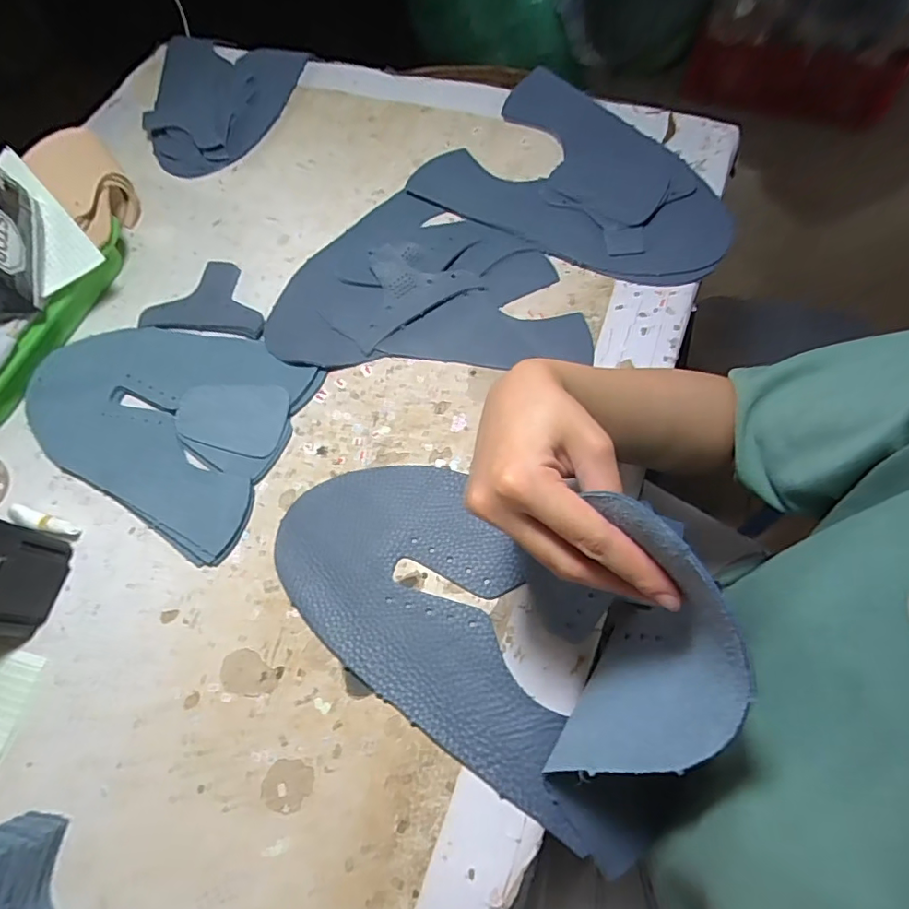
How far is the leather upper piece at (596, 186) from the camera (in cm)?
50.9
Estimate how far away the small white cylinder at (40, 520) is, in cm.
43.4
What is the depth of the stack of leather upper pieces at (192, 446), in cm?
45.9
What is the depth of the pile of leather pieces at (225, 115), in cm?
63.2
